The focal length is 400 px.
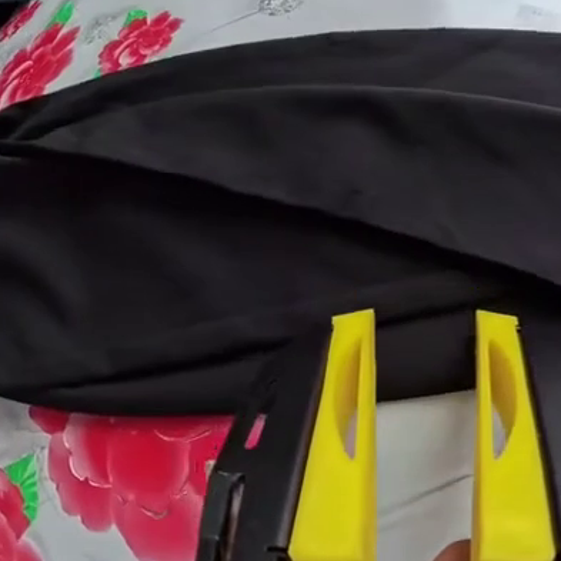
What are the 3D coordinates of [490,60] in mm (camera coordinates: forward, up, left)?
(223, 152, -128)

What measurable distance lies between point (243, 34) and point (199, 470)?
0.313 meters

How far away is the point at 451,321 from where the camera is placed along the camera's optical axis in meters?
0.184

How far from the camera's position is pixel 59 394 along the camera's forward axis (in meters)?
0.238

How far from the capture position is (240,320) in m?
0.213

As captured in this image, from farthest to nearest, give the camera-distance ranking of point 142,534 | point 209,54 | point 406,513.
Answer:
1. point 209,54
2. point 142,534
3. point 406,513

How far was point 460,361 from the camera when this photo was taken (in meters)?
0.177

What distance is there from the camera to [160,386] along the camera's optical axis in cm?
21.9

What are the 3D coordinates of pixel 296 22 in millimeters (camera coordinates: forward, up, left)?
(292, 204, 0)

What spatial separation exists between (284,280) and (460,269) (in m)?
0.091

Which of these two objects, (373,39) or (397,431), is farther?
(373,39)

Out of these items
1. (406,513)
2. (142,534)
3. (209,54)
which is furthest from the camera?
(209,54)

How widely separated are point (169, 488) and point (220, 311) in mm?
106

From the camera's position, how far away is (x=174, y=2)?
0.354 m

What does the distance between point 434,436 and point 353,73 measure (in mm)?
223

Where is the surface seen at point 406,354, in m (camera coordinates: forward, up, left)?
(0.186, -0.036, -0.060)

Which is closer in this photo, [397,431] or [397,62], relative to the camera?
[397,431]

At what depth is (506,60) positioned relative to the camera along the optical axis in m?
0.220

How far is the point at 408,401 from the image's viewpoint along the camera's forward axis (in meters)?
0.185

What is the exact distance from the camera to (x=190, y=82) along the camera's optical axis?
0.273 meters

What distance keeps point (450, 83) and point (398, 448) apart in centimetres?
22.0

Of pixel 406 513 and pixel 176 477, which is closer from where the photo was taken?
pixel 406 513
